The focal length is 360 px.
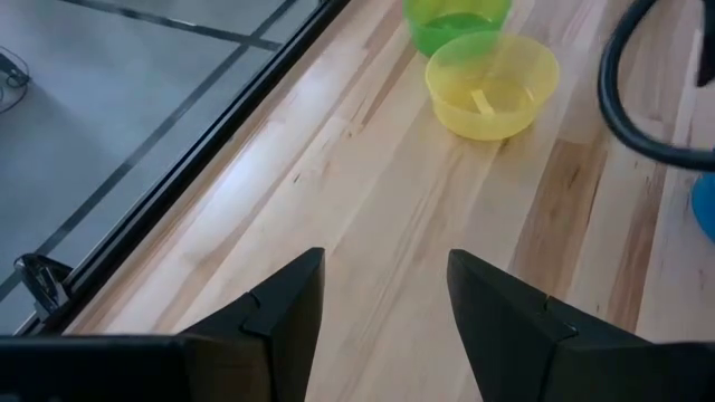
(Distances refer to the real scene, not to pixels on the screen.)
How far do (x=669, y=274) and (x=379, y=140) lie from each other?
0.862 ft

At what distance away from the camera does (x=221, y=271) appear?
33.1 centimetres

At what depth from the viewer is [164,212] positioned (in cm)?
37.4

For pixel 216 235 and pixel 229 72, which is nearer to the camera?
pixel 216 235

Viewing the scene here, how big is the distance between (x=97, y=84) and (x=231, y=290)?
7.995 feet

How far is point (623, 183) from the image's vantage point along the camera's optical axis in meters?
0.302

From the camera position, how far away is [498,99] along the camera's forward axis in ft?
1.211

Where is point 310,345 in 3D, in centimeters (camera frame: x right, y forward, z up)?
(-1.2, 8.9, -3.5)

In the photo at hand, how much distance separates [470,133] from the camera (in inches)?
13.40

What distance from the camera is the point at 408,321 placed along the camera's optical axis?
0.280 meters

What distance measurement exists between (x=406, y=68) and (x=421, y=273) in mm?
250

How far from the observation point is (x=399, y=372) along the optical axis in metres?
0.263

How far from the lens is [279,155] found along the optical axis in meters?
0.388

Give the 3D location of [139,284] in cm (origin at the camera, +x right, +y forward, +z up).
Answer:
(-20.7, 33.7, -7.5)

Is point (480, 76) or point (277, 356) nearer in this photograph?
point (277, 356)

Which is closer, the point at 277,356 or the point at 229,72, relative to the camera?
the point at 277,356

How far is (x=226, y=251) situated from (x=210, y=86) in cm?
182.8

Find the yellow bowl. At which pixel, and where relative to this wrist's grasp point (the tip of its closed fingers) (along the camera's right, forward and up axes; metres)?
(492, 83), offset (0.129, 0.271, 0.147)
